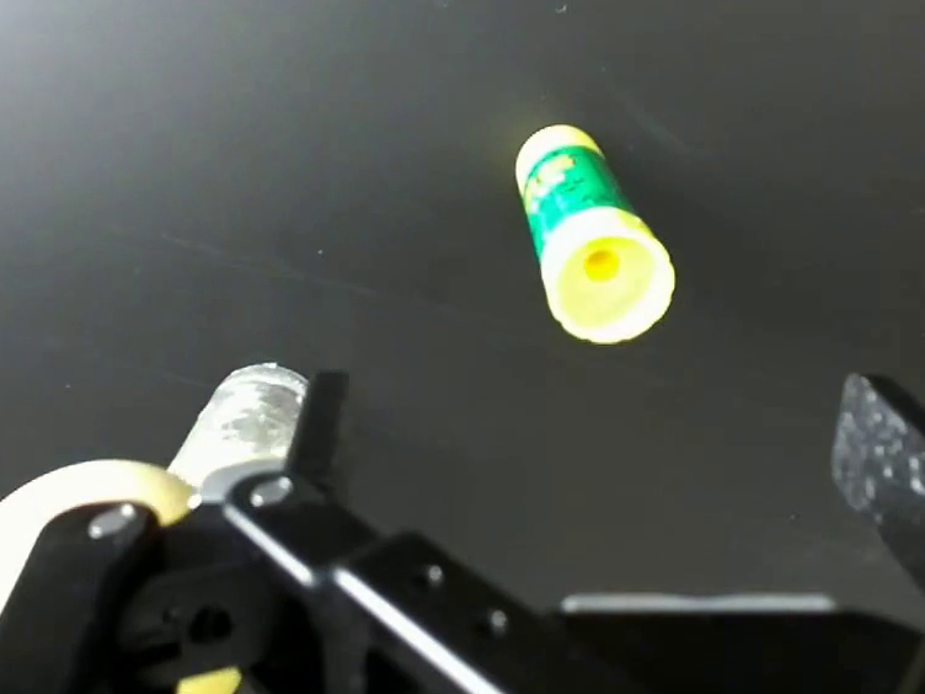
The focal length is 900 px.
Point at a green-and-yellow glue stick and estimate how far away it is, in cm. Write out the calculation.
Position in the image: (605, 263)
Endpoints: (535, 248), (640, 219)
Span in the image = √((640 − 535)² + (248 − 219)²) = 109 px
True span ≈ 2.7 cm
Depth = focal length × true span / span in the image = 900 × 2.7 / 109 = 22.3 cm
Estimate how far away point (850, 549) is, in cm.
39.0
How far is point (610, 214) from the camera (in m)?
0.225
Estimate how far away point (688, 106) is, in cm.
31.2
